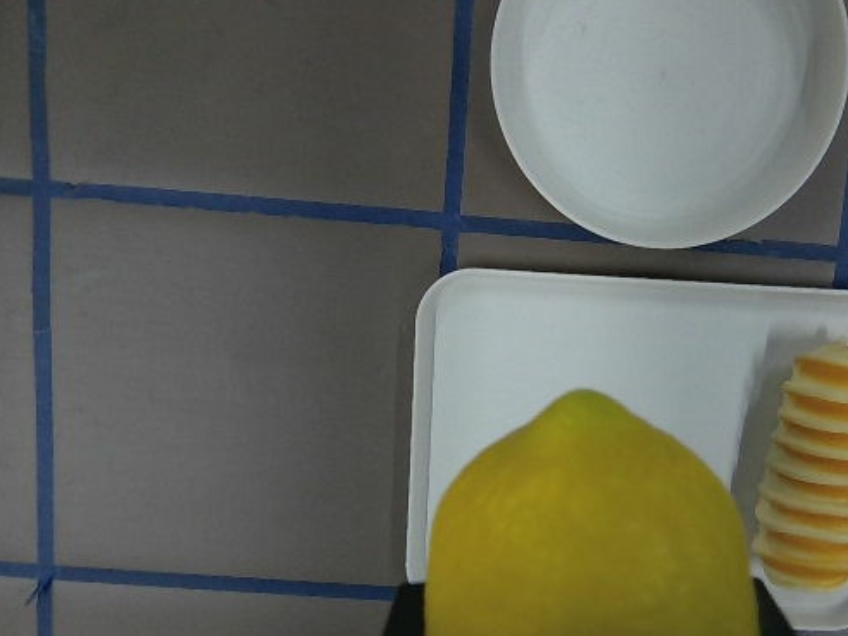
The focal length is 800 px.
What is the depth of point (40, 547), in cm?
50.2
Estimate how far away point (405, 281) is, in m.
0.479
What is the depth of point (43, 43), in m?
0.450
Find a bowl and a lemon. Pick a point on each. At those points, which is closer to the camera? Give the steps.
Bowl: pixel (674, 54), depth ≈ 45.6 cm
Lemon: pixel (590, 611), depth ≈ 12.2 cm
Comparison: 12.2 < 45.6
Closer: lemon
